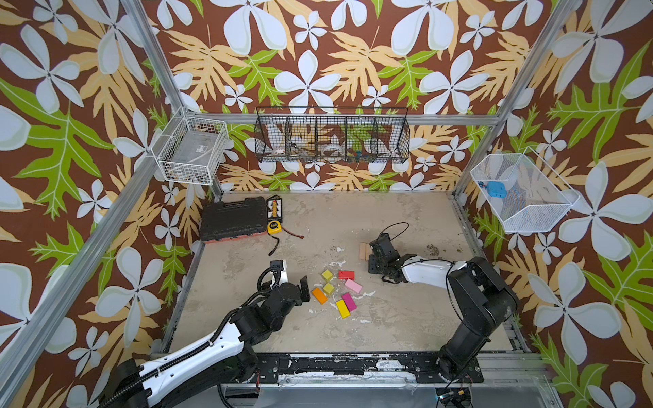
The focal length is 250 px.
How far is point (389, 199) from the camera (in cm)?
121.2
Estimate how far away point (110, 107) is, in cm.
62.9
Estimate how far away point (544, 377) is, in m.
0.742
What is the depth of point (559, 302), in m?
0.707
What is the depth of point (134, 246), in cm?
70.4
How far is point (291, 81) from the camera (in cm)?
85.3
